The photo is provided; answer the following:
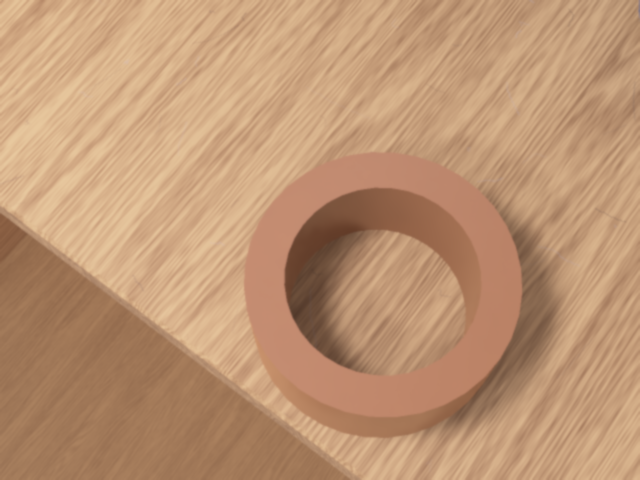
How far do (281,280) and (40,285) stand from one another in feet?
3.539

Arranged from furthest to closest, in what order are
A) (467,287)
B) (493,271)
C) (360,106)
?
1. (360,106)
2. (467,287)
3. (493,271)

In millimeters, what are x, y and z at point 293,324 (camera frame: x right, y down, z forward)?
(-10, 32, 388)

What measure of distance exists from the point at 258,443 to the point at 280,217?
0.969 meters

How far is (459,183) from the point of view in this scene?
0.407 m

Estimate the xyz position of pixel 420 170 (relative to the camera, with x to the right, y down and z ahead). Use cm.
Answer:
(4.0, -2.8, 40.9)

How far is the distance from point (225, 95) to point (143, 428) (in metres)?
0.937

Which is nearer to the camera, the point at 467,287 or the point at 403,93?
the point at 467,287

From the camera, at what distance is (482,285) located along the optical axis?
1.288 feet

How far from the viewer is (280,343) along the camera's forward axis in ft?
1.264

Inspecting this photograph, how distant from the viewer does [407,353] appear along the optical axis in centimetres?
43.3

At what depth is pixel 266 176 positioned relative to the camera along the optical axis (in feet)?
1.513

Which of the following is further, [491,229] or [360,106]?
[360,106]

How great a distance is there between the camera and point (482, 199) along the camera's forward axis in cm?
40.5

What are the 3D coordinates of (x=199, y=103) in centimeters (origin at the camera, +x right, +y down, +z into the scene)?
(-5.6, -6.3, 47.4)

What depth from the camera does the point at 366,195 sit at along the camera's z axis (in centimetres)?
41.3

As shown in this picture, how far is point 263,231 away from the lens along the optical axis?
15.78 inches

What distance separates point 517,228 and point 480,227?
0.185 feet

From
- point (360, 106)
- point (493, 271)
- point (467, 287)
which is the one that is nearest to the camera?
point (493, 271)

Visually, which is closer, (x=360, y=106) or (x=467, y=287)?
(x=467, y=287)

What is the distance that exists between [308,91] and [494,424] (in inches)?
6.81

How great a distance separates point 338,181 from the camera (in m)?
0.408
